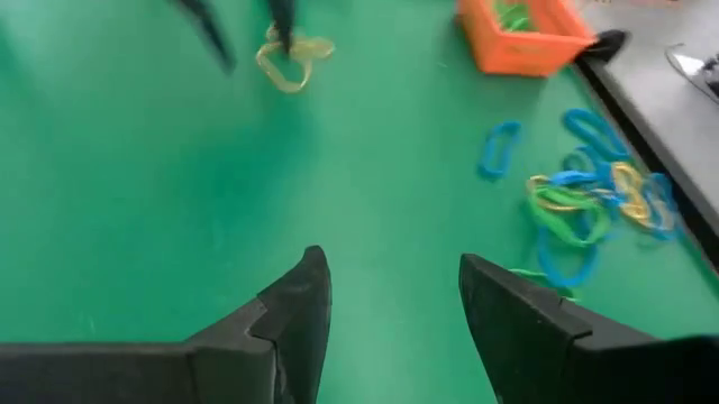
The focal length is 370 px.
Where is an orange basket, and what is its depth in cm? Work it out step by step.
Location: (528, 54)
Opposite edges: (469, 38), (594, 38)
Span in the image = 594 - 469 = 125 px
Real span ≈ 13.0 cm
Distance = focal length · real span / span in the image = 370 · 13.0 / 125 = 38.5 cm
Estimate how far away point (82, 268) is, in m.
0.222
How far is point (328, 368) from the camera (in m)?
0.218
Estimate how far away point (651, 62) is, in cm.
236.2
